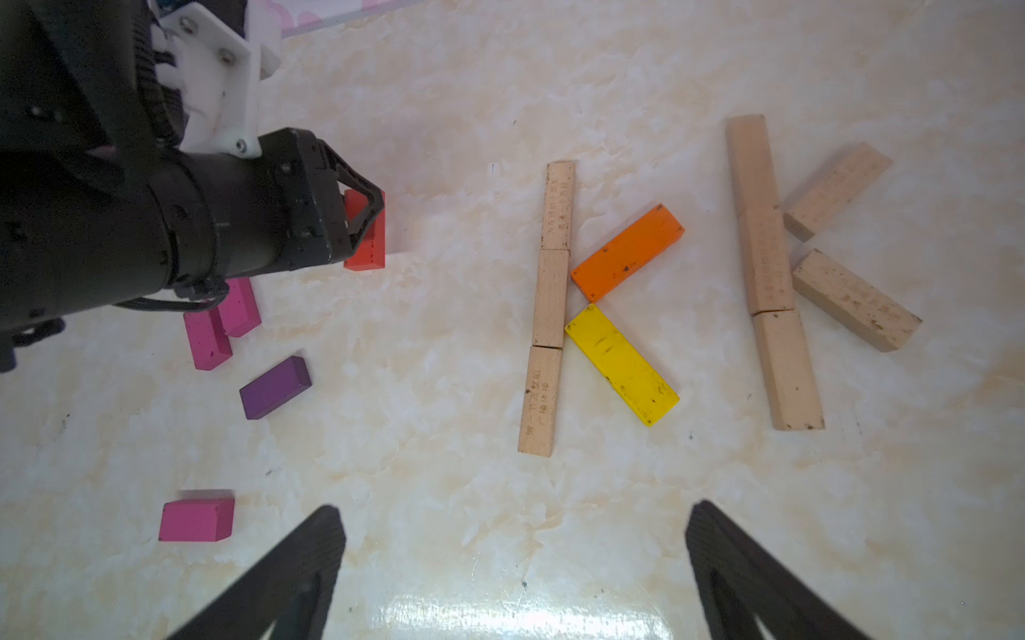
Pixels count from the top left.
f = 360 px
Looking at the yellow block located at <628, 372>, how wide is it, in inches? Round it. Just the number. 1
